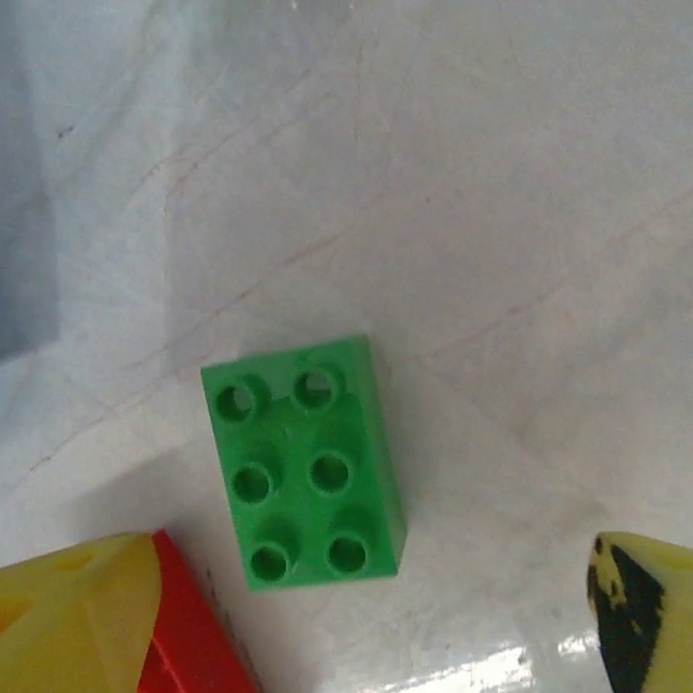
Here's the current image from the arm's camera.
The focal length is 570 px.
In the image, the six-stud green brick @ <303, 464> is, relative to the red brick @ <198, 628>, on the right.
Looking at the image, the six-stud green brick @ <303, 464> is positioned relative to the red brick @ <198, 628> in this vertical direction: up.
